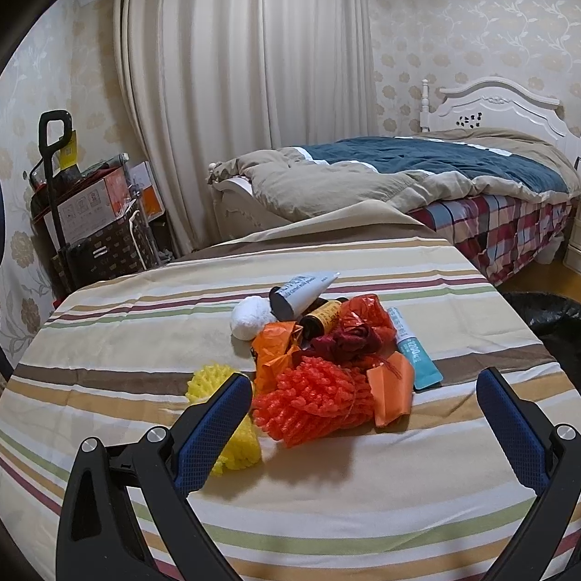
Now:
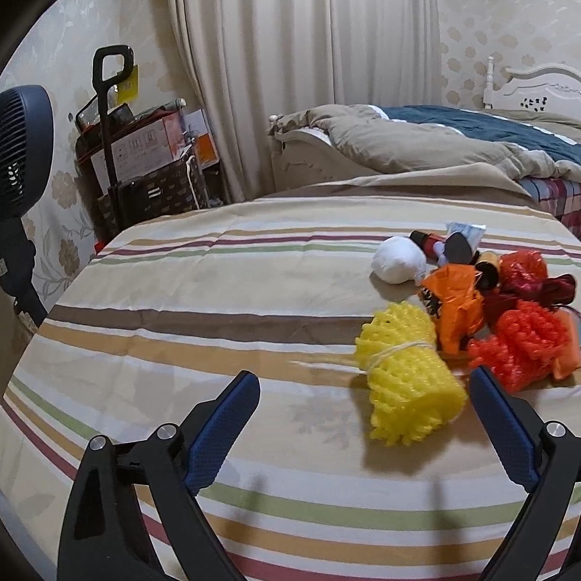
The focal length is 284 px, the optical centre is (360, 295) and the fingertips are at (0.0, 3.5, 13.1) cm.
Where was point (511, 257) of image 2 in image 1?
[347, 306]
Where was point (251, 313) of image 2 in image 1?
[144, 371]
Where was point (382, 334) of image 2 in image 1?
[196, 390]
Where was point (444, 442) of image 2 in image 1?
[256, 478]
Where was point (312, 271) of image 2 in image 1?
[190, 333]
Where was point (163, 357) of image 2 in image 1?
[89, 406]
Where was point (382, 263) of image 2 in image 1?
[232, 324]
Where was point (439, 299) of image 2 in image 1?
[258, 356]
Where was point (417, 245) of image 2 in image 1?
[269, 302]
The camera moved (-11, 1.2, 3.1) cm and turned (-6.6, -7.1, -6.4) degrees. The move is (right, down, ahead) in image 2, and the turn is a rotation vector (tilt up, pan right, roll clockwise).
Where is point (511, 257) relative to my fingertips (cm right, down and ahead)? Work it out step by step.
Match in image 1: (347, 306)
Lens distortion: too large to triangulate
Estimated depth ≈ 21.7 cm
Right of the camera ≈ 12.9 cm
Down from the camera ≈ -3.2 cm
Offset = (right, down, depth) - fingertips = (12.9, -3.2, 21.7) - (0.0, 3.5, 13.1) = (12.9, -6.7, 8.6) cm
Between the fingers? no
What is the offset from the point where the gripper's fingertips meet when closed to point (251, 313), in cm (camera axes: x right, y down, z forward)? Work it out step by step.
Match in image 1: (144, 371)
Lens distortion: too large to triangulate
Estimated depth ≈ 22.2 cm
Right of the camera ≈ -9.1 cm
Down from the camera ≈ 1.5 cm
Offset = (right, down, depth) - fingertips = (-9.1, 1.5, 22.2) - (0.0, 3.5, 13.1) = (-9.1, -2.0, 9.1) cm
Between the fingers? no
